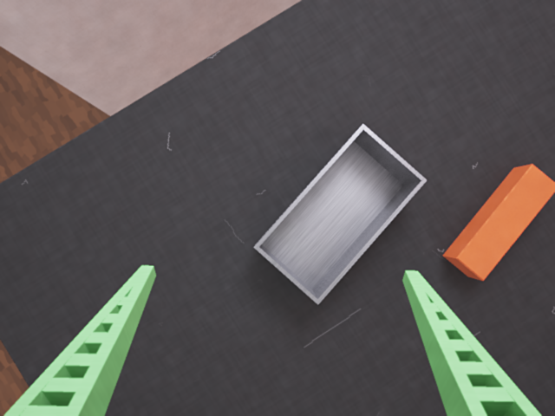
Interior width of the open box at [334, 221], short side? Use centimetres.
5.2
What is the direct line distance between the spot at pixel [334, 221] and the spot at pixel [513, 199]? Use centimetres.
12.8
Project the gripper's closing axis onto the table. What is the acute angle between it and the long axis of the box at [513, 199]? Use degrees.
51
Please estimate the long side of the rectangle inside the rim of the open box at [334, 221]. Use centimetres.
10.6
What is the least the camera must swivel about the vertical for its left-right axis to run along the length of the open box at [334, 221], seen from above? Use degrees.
48
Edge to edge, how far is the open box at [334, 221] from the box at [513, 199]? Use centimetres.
5.5
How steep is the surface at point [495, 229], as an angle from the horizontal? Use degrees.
0
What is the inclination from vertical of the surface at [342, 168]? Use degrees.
90
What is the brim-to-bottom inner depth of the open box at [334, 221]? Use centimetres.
3.2
